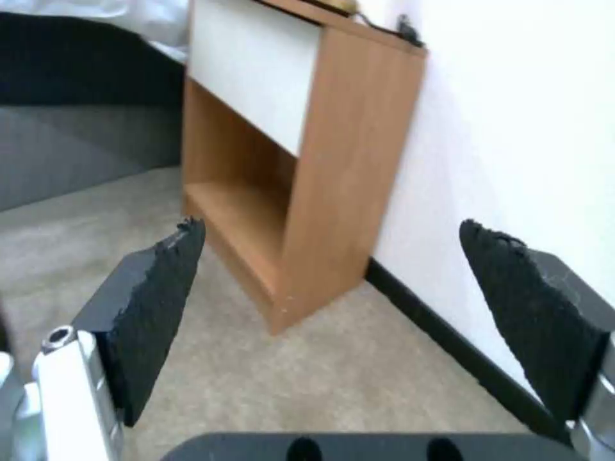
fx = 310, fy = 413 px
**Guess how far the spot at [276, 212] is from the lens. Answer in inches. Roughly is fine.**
32 in

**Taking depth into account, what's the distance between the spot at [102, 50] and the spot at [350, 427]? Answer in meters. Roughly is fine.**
0.75 m

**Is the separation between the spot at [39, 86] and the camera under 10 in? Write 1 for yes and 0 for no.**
0

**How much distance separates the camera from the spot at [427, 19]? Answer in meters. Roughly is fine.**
0.63 m

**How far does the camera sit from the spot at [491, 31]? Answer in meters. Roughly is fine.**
0.55 m

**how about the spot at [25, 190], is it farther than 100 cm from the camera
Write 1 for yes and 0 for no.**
0

